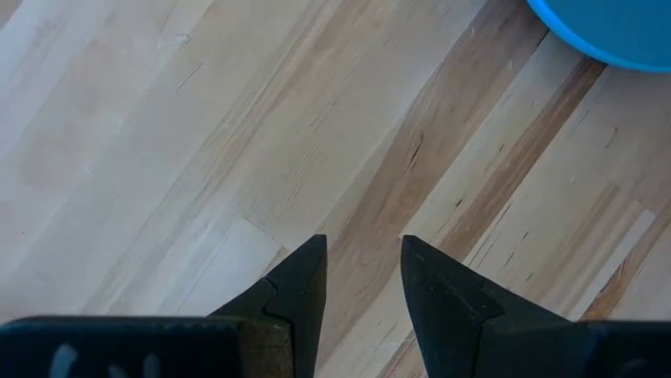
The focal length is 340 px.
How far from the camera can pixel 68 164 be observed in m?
0.205

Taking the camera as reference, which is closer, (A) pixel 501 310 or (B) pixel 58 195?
(A) pixel 501 310

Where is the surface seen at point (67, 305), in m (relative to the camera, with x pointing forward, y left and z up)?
(0.208, 0.168, -0.070)

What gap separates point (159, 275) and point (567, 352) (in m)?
0.221

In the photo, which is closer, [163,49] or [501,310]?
[501,310]

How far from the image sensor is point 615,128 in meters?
0.221

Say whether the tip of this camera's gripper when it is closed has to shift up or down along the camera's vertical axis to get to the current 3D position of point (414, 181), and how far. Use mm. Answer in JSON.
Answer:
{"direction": "up", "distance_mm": 26}

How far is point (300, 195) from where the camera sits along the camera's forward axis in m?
0.213

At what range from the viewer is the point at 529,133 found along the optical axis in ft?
0.717

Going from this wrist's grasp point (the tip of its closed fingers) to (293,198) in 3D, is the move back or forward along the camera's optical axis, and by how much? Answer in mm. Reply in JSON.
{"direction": "forward", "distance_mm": 103}

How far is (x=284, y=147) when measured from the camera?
21.1 cm

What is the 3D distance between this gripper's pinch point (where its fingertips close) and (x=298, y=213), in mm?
110

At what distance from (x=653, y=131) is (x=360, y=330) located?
0.767ft

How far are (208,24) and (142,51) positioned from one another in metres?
0.043

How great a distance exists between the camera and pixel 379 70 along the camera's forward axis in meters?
0.212

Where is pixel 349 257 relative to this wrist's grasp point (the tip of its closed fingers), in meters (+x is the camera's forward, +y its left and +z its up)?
(0.107, 0.003, -0.023)

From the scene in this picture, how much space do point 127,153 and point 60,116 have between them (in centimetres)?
4.5

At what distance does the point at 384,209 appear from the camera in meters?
0.216

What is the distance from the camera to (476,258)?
0.220m

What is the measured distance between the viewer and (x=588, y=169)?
0.221 m

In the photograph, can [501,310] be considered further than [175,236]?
No

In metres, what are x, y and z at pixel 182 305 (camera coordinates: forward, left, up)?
(0.212, 0.097, -0.071)

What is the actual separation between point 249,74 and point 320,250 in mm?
154

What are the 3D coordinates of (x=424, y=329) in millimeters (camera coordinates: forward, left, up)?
(86, -22, -35)

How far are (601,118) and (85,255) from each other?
13.42 inches
